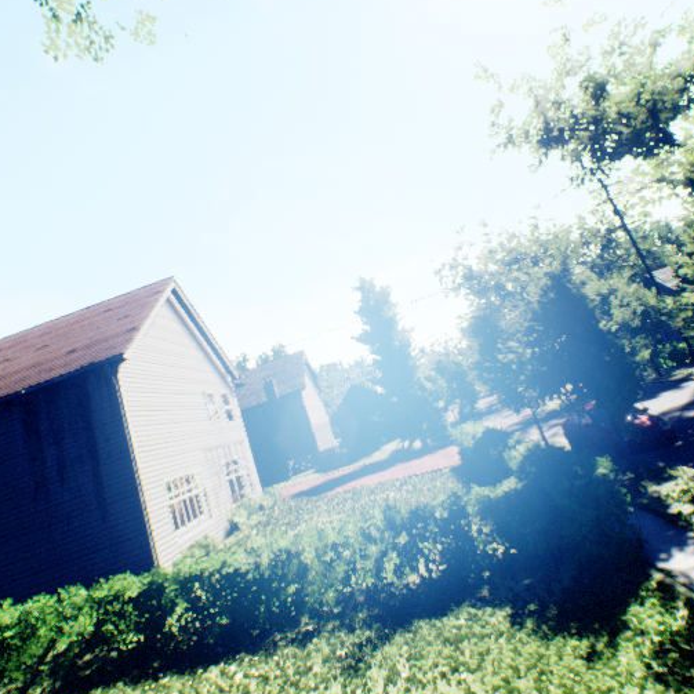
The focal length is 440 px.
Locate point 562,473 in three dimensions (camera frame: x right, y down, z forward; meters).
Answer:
(4.39, 2.54, 9.09)

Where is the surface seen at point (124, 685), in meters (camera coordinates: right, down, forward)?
(-3.93, 5.95, 8.54)

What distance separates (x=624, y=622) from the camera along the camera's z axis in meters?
6.44

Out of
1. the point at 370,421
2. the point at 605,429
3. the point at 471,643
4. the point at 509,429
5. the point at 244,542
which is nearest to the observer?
the point at 471,643

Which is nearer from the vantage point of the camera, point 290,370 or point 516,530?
point 516,530

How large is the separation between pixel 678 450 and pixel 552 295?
20.3ft

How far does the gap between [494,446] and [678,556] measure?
24.2 feet

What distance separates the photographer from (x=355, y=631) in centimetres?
804

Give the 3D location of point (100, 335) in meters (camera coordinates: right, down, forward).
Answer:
(-9.08, -0.49, 16.62)

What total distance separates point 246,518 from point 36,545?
7.17m

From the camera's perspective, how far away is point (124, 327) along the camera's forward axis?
16483 mm

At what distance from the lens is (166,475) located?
15.5 metres

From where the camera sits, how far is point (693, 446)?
512 inches

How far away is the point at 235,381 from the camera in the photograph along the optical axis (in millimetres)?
25323

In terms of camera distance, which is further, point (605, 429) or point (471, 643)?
point (605, 429)

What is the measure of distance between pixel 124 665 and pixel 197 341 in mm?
14518

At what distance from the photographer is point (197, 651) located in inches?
355

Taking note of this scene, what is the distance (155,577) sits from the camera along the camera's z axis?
993cm

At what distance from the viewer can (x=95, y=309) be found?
19938 millimetres

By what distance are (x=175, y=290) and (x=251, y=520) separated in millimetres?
10678

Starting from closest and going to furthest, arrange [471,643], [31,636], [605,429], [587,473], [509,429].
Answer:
[471,643] < [587,473] < [31,636] < [605,429] < [509,429]

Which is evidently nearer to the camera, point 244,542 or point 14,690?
point 14,690

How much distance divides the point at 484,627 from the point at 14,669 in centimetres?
938
